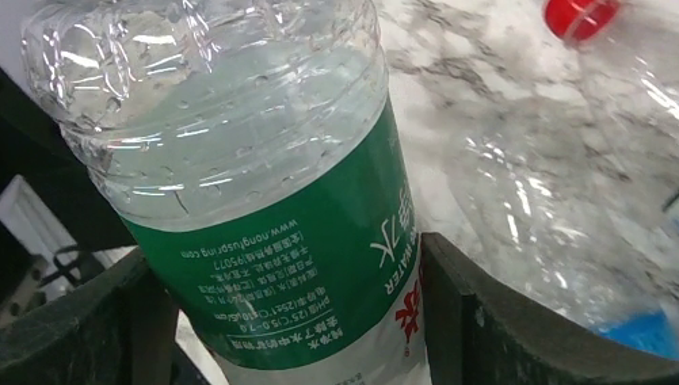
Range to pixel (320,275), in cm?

10.2 cm.

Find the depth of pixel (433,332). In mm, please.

119 mm.

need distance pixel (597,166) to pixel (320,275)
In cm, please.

22.8 cm.

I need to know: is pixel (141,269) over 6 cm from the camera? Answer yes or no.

Yes.

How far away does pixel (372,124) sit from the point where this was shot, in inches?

3.9 in.

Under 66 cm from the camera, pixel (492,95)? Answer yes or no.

Yes.

